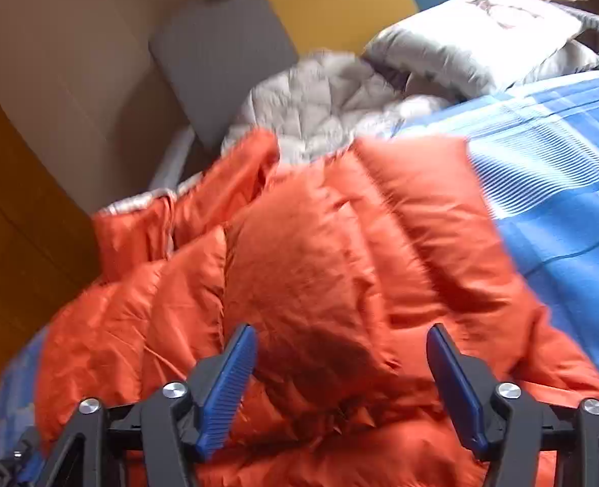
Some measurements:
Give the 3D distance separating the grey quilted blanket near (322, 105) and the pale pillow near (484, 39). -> 38.7 centimeters.
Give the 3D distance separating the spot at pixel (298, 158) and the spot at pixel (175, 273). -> 45.3 centimeters.
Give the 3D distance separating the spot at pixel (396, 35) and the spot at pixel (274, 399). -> 68.1 centimeters.
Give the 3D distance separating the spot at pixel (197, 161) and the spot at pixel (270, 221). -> 85.0 centimeters.
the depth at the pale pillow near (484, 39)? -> 42.4 centimeters.
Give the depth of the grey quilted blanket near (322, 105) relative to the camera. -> 66.5 centimeters.
